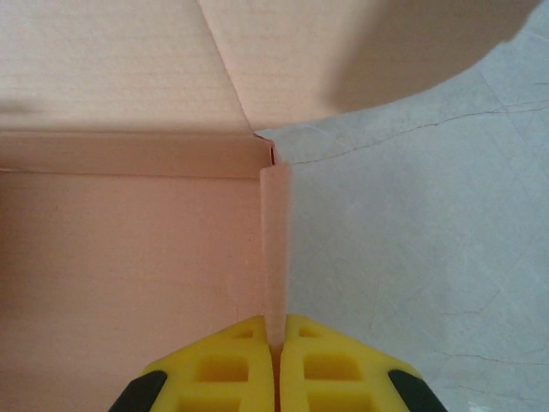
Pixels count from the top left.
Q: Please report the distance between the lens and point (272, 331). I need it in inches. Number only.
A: 3.0
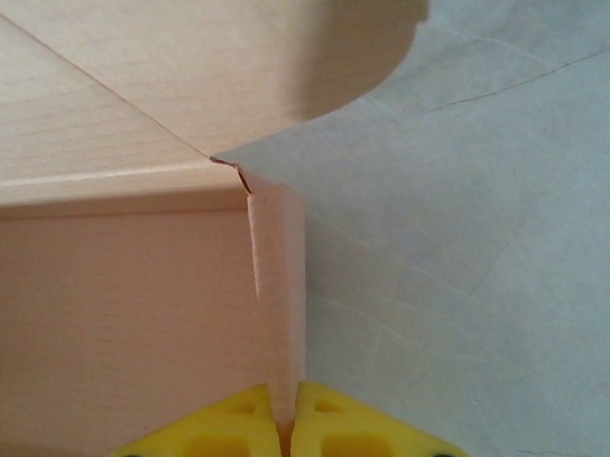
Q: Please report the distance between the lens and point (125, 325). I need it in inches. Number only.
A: 5.1
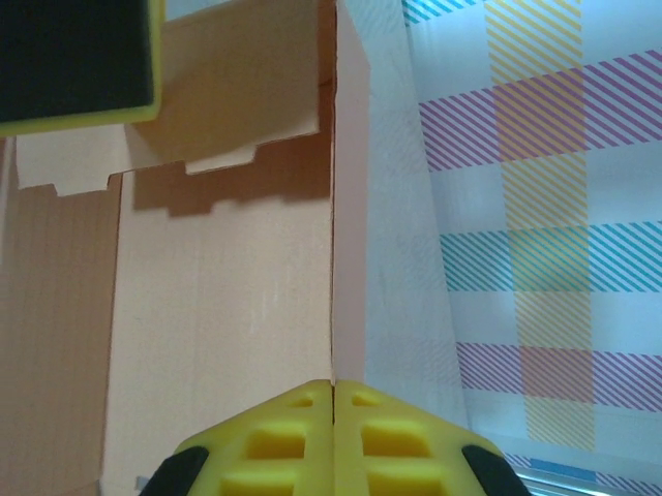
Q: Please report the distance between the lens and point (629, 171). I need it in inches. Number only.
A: 16.9
